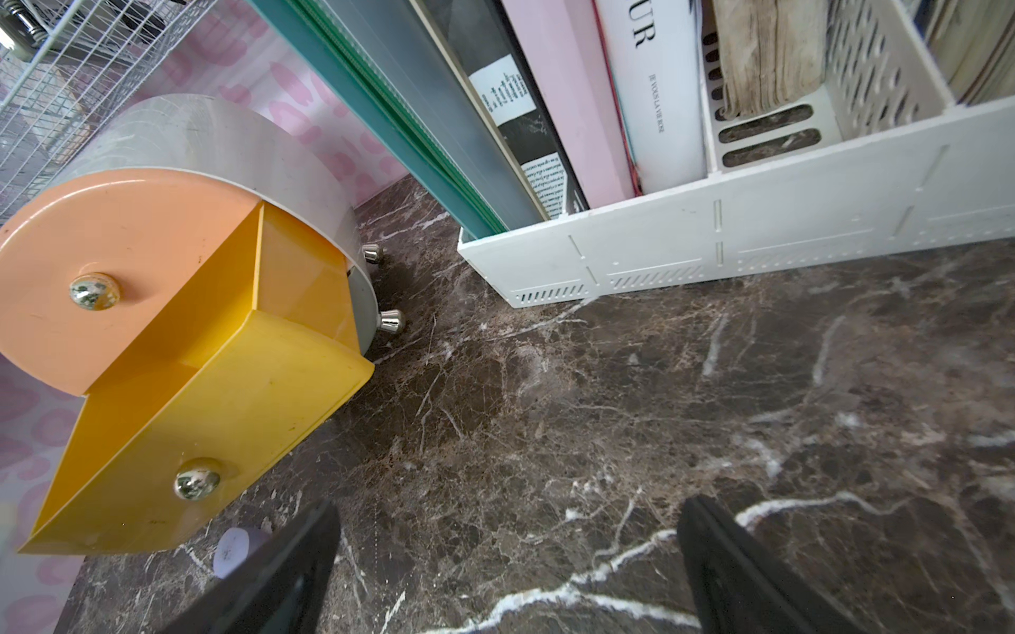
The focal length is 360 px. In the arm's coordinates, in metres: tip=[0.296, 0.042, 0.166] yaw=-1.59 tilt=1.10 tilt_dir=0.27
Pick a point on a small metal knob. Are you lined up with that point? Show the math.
Small metal knob: pixel (93, 289)
Where the gripper would land if it went straight down: (635, 542)
Error right in the image ≈ -0.264 m
Error up in the image ≈ 0.125 m
Image right, in the arm's axes = (cos(yaw), sin(yaw)) = (cos(-1.59), sin(-1.59)) = (-0.019, -1.000)
Image up, in the arm's axes = (-sin(yaw), cos(yaw)) = (1.000, -0.019)
Move = error right * image right + error up * image up = -0.264 * (-0.019, -1.000) + 0.125 * (1.000, -0.019) = (0.130, 0.262) m
Goal = tip + move = (0.296, 0.042) + (0.130, 0.262) = (0.426, 0.304) m
Length of the move = sqrt(0.130^2 + 0.262^2) = 0.292 m
Lined up (within 0.02 m)? 0.292 >= 0.02, so no
